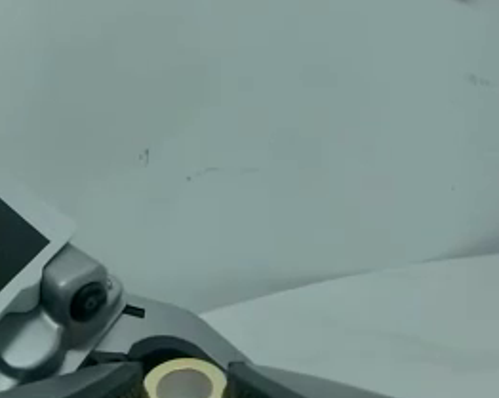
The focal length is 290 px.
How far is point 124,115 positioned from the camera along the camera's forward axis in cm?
34.6

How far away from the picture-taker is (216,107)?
1.211 ft

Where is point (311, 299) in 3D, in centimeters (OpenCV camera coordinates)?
(8.9, 13.7, 38.8)

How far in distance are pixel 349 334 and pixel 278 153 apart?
248mm

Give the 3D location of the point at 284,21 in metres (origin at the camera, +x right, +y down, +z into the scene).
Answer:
(0.054, -0.237, 0.368)

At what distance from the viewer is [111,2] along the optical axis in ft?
1.037

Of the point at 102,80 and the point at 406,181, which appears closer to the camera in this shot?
the point at 102,80

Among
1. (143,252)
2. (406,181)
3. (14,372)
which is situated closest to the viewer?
(14,372)

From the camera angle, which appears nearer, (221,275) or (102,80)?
(102,80)

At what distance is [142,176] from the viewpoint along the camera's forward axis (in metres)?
0.364

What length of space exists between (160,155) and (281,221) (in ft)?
0.624

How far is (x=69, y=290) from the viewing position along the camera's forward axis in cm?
9.6

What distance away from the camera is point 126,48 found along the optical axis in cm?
33.2

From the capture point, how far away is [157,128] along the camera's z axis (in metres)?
0.358

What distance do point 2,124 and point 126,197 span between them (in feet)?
0.700

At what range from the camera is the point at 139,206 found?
370 mm

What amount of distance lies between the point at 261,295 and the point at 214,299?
7.3cm

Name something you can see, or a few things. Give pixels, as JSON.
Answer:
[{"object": "gold cap", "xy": [187, 396]}]
